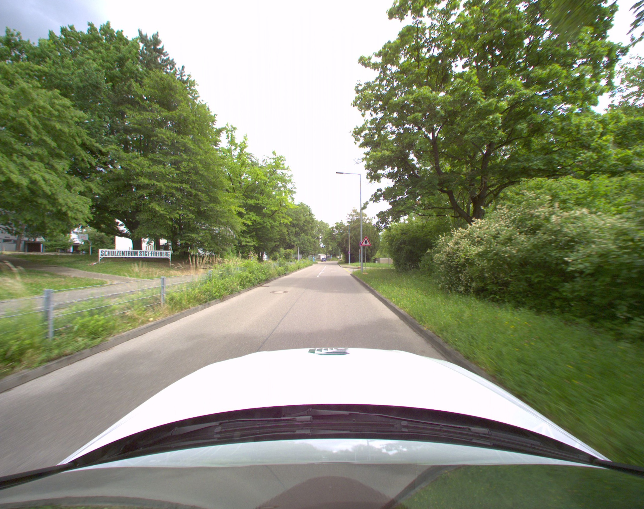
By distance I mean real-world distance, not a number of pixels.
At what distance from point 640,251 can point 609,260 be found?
36cm

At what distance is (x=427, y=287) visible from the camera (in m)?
9.25

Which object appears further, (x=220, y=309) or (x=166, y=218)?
(x=166, y=218)

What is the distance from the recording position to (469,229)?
24.2 feet

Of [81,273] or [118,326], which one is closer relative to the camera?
[118,326]

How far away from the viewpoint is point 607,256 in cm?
396

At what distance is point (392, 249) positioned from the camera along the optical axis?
788 inches

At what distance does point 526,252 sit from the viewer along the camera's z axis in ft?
17.9

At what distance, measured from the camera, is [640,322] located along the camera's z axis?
3.32 m

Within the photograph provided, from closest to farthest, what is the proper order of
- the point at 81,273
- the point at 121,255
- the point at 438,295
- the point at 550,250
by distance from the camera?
the point at 550,250, the point at 438,295, the point at 81,273, the point at 121,255

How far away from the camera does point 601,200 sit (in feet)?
20.7

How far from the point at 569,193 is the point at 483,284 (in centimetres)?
305

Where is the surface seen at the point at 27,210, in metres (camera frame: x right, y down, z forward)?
(-12.46, -1.83, 10.60)

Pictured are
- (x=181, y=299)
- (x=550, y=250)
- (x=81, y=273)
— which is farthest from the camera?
(x=81, y=273)

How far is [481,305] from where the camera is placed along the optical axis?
5.62 m

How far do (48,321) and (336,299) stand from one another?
6883 millimetres

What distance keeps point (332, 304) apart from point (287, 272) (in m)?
12.9

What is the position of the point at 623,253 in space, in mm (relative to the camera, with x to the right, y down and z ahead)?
(4817, -21, 3854)

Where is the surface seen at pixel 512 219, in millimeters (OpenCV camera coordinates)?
(5731, -1040, 7292)

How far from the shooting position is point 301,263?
32652 mm

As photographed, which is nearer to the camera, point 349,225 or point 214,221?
point 214,221

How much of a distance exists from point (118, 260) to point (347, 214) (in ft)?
153

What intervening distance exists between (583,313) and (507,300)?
176 centimetres
